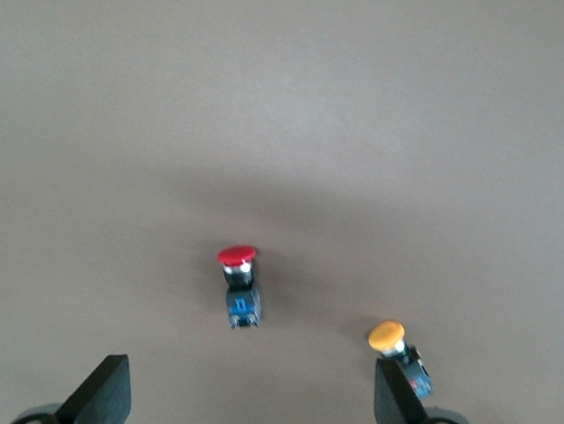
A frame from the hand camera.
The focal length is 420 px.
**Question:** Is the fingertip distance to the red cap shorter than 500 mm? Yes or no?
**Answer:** Yes

